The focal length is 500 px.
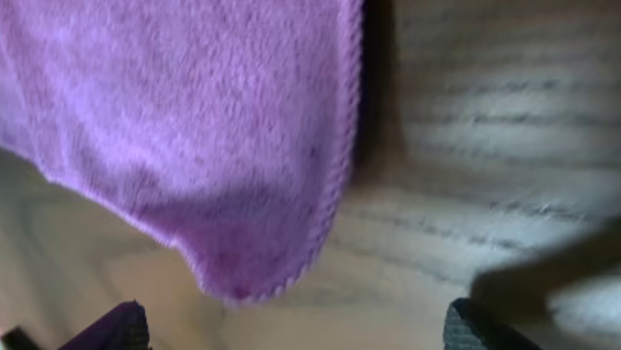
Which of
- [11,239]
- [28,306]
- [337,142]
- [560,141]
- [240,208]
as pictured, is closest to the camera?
[560,141]

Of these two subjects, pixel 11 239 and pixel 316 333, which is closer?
pixel 316 333

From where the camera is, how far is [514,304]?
8.9cm

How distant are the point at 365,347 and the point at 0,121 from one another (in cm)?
22.0

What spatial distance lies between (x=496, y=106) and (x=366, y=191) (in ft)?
0.110

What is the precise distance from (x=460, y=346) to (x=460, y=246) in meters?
0.017

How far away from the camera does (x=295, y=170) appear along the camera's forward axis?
10.7 cm

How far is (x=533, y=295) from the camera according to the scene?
3.38 inches

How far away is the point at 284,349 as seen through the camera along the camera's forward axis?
0.493ft

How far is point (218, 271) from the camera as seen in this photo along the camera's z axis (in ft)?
0.352

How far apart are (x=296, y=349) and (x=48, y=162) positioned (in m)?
0.130

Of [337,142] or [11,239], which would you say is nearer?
[337,142]

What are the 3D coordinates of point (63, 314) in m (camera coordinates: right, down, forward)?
(-0.176, 0.099, 0.347)

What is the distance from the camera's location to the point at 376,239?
0.346 ft

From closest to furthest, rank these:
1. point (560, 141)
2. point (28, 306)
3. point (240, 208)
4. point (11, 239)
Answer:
point (560, 141) → point (240, 208) → point (11, 239) → point (28, 306)

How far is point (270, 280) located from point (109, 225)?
0.137 meters

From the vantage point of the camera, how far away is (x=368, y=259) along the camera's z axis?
10.9 cm

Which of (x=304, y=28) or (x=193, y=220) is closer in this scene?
(x=304, y=28)

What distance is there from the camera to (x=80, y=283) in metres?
0.281

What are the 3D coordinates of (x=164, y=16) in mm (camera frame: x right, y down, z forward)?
(-36, -39, 118)

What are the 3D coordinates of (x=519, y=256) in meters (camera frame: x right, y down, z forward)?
(0.035, 0.013, 0.084)

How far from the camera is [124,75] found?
0.463 ft

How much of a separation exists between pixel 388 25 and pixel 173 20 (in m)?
0.058
